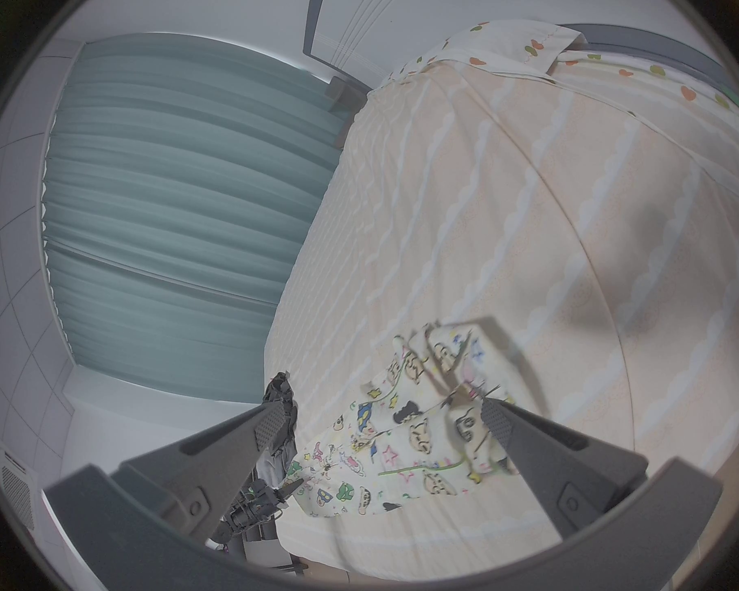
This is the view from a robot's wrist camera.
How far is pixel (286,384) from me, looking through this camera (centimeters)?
80.6 cm
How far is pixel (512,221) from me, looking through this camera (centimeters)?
18.9 cm
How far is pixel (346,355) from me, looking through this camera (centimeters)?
46.2 cm
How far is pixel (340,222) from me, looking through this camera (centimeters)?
74.2 cm
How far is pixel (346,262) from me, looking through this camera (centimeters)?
59.2 cm
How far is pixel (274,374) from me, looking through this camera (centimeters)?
111.9 cm
